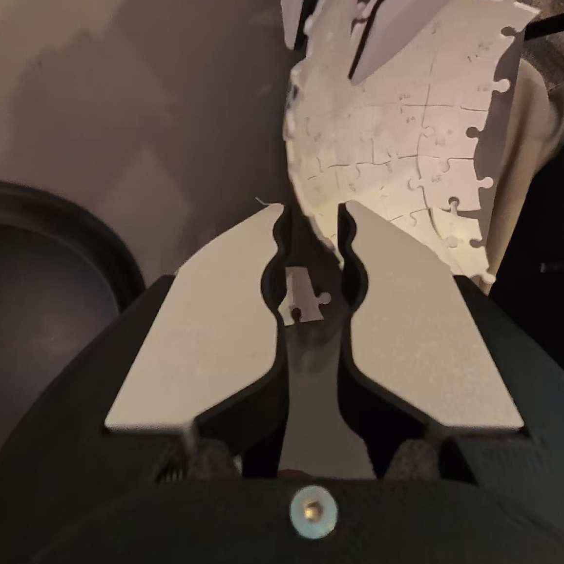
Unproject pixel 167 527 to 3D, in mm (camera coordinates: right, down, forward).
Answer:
(-13, 29, 53)

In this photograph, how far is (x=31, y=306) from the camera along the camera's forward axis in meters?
0.123

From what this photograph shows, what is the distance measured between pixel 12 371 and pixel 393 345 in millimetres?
110

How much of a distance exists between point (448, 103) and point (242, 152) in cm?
9.8

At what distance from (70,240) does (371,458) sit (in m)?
0.183

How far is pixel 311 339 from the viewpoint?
0.191 metres

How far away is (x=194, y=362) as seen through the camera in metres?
0.076

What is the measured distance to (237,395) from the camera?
7.0cm

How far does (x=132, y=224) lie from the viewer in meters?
0.143

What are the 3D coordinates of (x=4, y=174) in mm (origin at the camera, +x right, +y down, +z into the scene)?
(-83, -33, 123)

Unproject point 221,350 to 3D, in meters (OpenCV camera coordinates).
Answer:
(-0.011, 0.013, 0.078)

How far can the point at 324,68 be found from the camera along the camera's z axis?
5.07 inches

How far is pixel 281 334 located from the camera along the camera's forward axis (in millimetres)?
80

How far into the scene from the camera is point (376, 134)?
0.168 meters

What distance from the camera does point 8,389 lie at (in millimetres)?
124

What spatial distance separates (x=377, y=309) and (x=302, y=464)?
14.2cm
